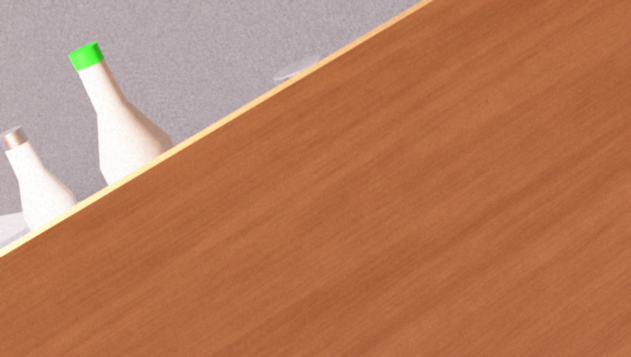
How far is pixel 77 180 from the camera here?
20.552 ft

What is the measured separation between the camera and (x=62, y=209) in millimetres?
1690

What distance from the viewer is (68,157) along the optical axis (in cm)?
622.4

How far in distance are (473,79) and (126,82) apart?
15.056 ft

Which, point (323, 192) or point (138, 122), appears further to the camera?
point (138, 122)

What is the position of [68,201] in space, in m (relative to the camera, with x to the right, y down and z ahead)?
(-0.274, 0.026, 1.697)

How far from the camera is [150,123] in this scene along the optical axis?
1.514 meters

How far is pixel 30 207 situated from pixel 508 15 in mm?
650

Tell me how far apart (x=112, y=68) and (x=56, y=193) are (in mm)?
4135

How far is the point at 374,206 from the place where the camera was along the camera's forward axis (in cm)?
122.0

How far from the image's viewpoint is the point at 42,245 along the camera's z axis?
1.087 m

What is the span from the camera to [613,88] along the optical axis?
1.336m

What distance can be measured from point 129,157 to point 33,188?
0.236 metres

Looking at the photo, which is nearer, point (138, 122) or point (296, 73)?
point (138, 122)

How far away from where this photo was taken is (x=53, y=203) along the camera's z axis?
168.7cm

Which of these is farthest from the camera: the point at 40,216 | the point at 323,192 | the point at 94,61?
the point at 40,216

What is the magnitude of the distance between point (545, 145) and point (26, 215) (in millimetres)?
653

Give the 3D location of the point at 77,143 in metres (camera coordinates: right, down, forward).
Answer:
(-0.951, -0.141, 6.138)

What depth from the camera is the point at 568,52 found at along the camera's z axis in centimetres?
131.1

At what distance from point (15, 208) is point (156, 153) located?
526.5 centimetres

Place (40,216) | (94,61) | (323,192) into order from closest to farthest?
1. (323,192)
2. (94,61)
3. (40,216)

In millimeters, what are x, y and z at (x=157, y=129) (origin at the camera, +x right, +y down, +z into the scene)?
(-156, -48, 1514)
